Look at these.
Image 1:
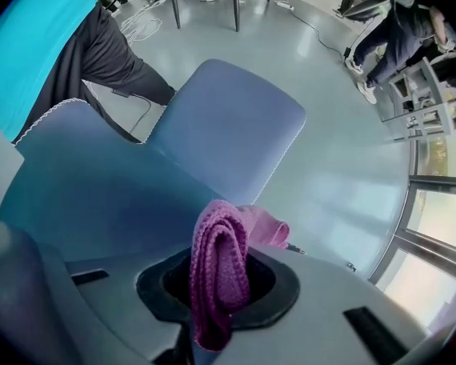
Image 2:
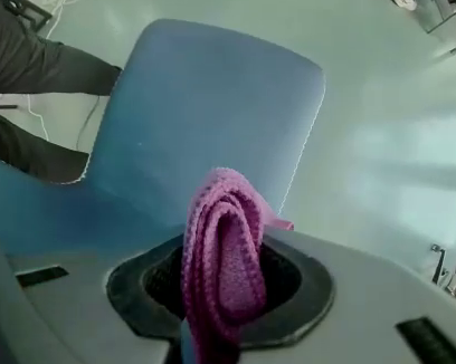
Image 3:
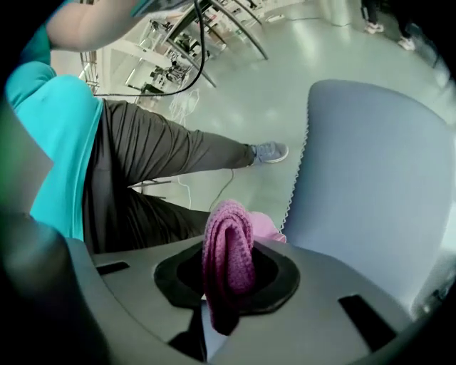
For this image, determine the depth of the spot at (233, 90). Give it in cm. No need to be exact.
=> 75 centimeters
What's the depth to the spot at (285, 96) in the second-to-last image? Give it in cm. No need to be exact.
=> 25 centimeters
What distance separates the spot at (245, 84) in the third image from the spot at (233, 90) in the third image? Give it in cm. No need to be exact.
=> 12 centimeters
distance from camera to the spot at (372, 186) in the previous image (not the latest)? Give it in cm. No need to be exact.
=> 72 centimeters
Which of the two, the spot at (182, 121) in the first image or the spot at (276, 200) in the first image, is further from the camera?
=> the spot at (276, 200) in the first image
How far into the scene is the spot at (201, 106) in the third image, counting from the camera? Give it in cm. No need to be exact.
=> 101 centimeters
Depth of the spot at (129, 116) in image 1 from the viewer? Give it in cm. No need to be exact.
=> 70 centimeters
